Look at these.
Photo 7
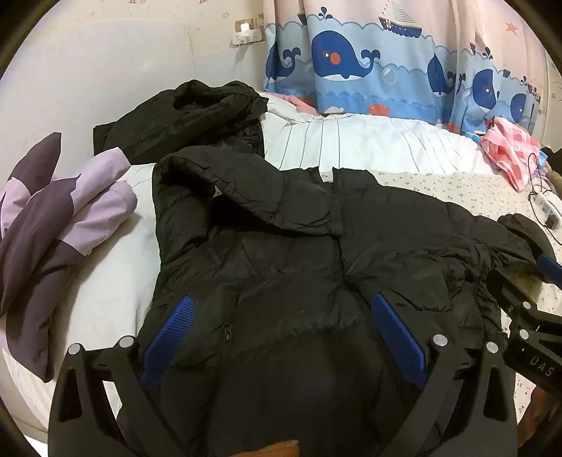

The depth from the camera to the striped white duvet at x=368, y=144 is 59.2 centimetres.
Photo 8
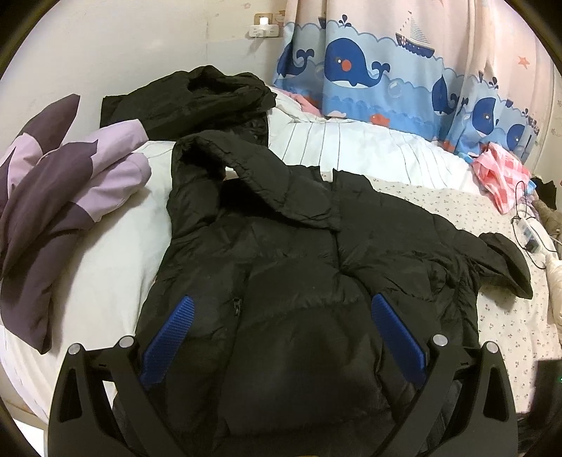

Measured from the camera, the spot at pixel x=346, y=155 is 61.9 centimetres away.
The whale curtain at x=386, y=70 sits 63.3 centimetres from the camera.
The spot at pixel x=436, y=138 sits 80.1 centimetres from the camera.
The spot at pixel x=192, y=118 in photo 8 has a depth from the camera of 44.0 centimetres.
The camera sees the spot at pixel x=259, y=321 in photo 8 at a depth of 19.1 centimetres.
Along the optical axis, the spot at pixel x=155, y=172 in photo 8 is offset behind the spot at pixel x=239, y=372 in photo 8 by 17.9 centimetres.
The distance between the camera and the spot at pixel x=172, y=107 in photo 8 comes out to 41.8 centimetres.
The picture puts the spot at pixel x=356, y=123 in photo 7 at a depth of 68.5 centimetres.
